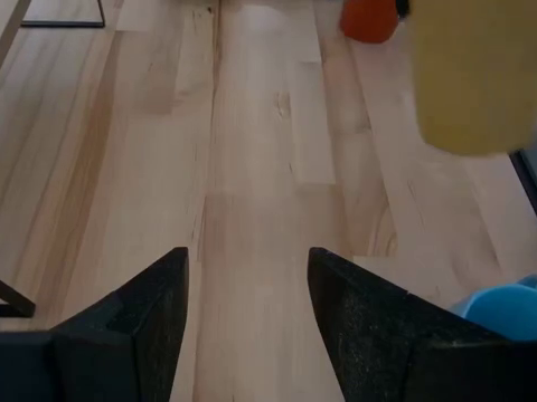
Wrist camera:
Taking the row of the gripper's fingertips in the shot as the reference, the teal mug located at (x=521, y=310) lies below it.
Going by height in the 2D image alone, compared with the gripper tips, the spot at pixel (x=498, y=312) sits lower.
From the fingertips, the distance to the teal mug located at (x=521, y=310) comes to 9.0 inches.
